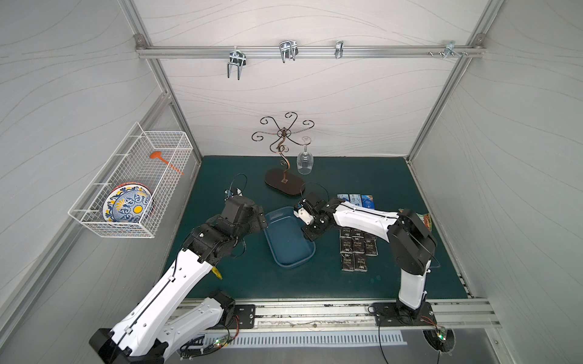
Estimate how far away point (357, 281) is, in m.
0.830
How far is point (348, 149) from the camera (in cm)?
122.8
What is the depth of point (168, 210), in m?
0.669
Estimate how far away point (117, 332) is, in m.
0.383
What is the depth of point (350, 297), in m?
0.795
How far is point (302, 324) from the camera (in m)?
0.742
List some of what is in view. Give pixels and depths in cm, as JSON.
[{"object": "black Face pack in box", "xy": [347, 262], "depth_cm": 85.3}, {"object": "metal scroll cup stand", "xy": [278, 180], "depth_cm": 110.6}, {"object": "aluminium base rail", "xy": [323, 312], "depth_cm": 76.8}, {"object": "white wire basket", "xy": [132, 194], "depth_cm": 63.3}, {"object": "blue yellow patterned plate", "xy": [129, 202], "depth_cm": 63.6}, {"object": "orange plastic spoon", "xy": [157, 154], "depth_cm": 79.6}]
